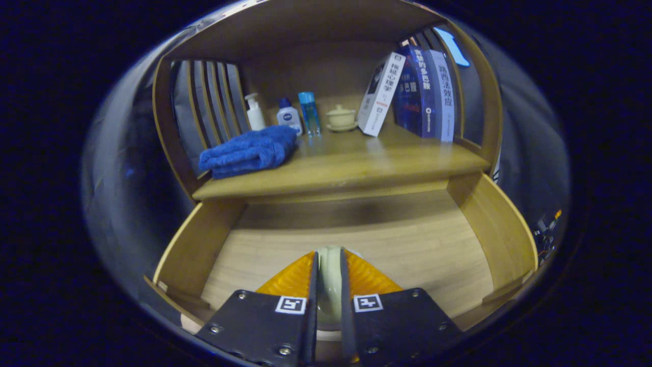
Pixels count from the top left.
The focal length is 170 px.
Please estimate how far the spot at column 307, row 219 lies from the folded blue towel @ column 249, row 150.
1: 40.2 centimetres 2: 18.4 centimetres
2
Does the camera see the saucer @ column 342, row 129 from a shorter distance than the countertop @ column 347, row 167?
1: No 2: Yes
1
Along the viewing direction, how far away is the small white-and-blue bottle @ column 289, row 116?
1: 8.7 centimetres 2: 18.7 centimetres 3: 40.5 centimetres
3
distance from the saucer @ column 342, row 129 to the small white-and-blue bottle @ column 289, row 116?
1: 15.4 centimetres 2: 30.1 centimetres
1
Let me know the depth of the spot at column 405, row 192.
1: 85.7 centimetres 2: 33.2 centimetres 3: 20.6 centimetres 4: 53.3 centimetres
2
